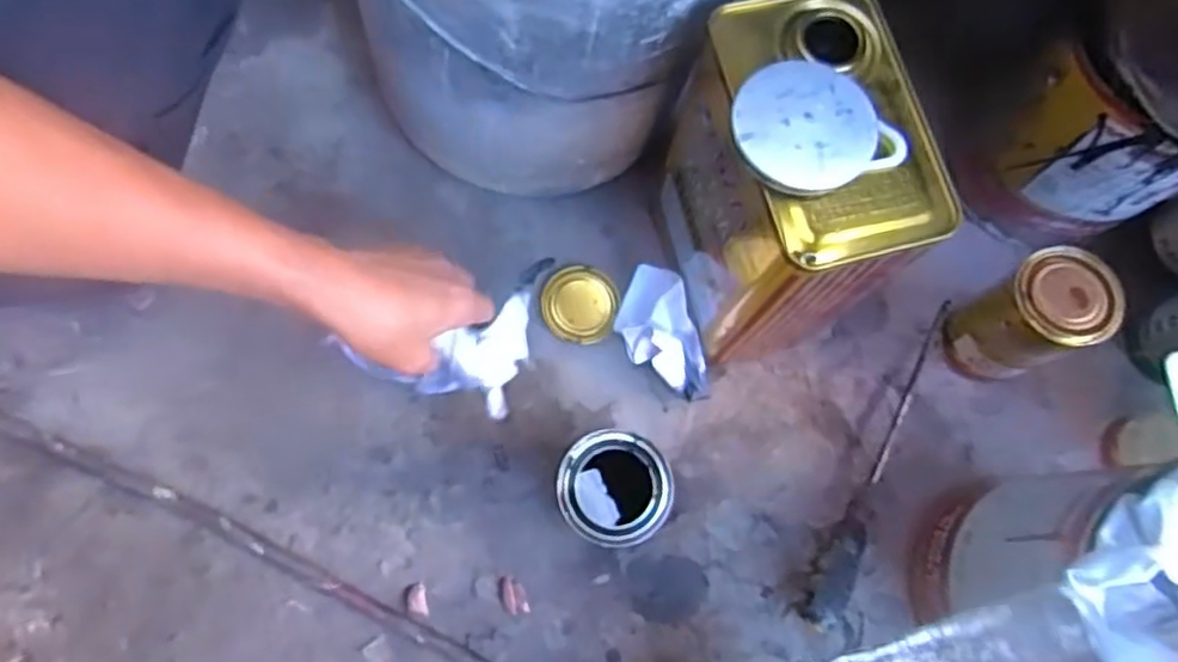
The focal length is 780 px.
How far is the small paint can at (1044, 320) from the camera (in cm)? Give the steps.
Opposite edges: (943, 344), (1118, 278)
True span across the view ~ 14.6 cm
Span in pixels = sqrt((1118 - 943)**2 + (344 - 278)**2) = 187 px
Distance = focal length * true span / span in pixels = 780 * 14.6 / 187 = 60.9 cm
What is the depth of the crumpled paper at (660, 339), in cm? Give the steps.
Opposite edges: (647, 263), (688, 399)
True span across the view ~ 11.4 cm
Span in pixels = sqrt((688 - 647)**2 + (399 - 263)**2) = 142 px
Distance = focal length * true span / span in pixels = 780 * 11.4 / 142 = 62.6 cm
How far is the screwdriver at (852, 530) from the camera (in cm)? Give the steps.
Opposite edges: (944, 302), (831, 620)
True span across the view ~ 27.4 cm
Span in pixels = sqrt((944 - 831)**2 + (620 - 302)**2) = 337 px
Distance = focal length * true span / span in pixels = 780 * 27.4 / 337 = 63.4 cm
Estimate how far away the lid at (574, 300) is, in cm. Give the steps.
Opposite edges: (538, 304), (619, 304)
True span across the view ~ 6.7 cm
Span in pixels = 619 - 538 = 81 px
Distance = focal length * true span / span in pixels = 780 * 6.7 / 81 = 64.5 cm
